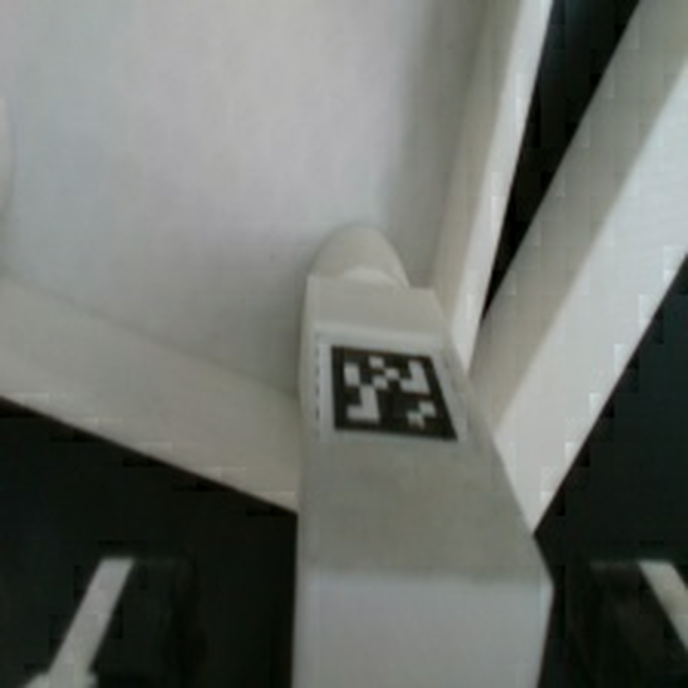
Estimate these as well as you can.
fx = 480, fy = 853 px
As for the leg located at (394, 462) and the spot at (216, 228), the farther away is the spot at (216, 228).
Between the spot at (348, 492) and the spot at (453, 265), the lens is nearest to the spot at (348, 492).
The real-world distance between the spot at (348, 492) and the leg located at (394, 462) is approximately 1cm.
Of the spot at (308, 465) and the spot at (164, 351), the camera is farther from the spot at (164, 351).
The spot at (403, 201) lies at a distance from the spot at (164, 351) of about 7cm.
